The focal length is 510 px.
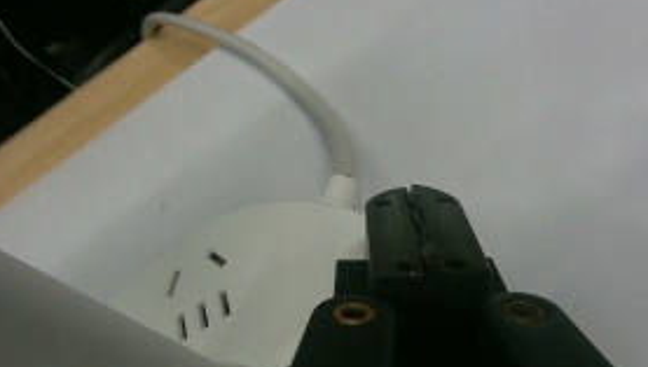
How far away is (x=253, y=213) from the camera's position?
142 mm

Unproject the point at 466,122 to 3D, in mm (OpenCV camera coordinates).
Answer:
(47, -20, 167)

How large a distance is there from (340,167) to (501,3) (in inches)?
3.49

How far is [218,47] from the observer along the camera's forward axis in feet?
0.86

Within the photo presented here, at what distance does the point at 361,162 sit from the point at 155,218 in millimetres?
89

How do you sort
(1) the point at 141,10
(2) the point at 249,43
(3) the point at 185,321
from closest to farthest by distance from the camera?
(3) the point at 185,321, (2) the point at 249,43, (1) the point at 141,10

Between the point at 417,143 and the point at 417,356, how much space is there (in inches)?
4.10

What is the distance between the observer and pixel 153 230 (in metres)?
0.20

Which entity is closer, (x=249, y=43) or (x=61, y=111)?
(x=249, y=43)

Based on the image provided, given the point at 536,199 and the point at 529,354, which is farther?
the point at 536,199

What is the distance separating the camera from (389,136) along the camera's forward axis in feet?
0.58

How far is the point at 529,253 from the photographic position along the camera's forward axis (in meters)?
0.13

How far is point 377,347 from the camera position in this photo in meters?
0.06

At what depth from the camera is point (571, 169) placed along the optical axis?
5.55 inches

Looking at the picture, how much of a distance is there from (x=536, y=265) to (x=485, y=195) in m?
0.03

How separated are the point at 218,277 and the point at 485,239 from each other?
0.07 m

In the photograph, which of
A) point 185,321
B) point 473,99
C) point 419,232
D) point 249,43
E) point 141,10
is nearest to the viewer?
point 419,232

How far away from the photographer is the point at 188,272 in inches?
5.51

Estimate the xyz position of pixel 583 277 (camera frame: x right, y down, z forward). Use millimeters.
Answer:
(66, 24, 123)

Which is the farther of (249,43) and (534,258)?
(249,43)

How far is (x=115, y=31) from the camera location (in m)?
1.63

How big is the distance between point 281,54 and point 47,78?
169.1 cm

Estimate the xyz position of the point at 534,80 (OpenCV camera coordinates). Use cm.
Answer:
(6.9, -3.4, 16.5)
